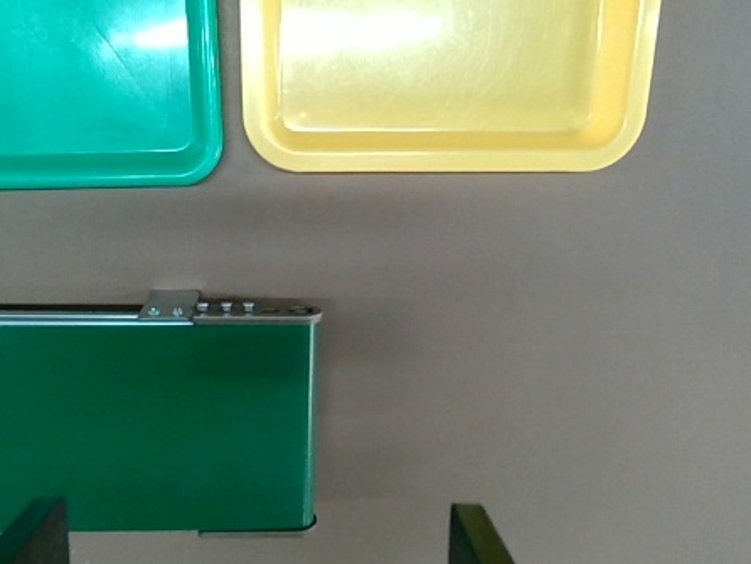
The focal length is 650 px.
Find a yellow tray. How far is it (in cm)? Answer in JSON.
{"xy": [443, 22], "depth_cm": 43.4}
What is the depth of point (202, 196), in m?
0.455
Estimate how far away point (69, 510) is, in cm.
43.4
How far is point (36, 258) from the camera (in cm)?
46.1
